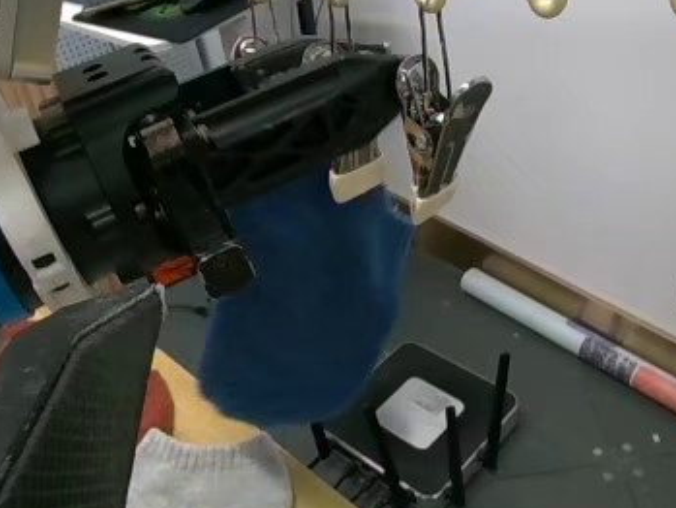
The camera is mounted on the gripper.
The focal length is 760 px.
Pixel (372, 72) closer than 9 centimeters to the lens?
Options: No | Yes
No

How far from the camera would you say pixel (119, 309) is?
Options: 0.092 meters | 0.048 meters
0.092 meters

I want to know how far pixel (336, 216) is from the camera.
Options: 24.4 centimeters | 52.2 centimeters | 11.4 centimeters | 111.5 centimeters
24.4 centimeters

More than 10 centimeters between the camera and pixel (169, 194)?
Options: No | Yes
Yes

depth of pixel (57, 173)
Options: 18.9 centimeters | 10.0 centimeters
18.9 centimeters

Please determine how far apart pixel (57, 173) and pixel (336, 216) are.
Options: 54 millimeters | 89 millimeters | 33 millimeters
89 millimeters

